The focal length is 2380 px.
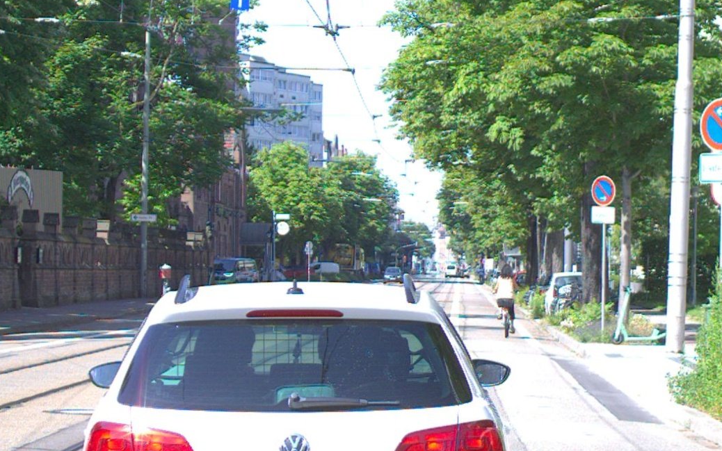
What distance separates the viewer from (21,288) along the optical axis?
217ft

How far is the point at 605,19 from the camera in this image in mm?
49112

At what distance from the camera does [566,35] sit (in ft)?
164

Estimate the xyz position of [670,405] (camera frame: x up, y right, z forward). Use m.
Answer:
(-2.15, 3.72, 28.62)

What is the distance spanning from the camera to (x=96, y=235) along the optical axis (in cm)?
7911

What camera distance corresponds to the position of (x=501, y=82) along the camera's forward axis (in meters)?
58.9

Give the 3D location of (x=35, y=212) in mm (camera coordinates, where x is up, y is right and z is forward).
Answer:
(385, -9377, 68616)

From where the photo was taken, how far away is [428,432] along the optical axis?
28.2 feet

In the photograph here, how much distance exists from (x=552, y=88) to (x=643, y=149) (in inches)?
116

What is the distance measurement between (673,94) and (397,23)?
14.3 meters

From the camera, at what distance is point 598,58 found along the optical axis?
157ft

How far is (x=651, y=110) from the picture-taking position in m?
50.0

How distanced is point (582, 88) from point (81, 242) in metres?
30.9

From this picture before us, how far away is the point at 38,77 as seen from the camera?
65.8 meters

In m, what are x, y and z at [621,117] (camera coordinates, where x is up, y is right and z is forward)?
(2.25, 5.47, 50.17)

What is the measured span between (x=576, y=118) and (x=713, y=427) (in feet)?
94.6
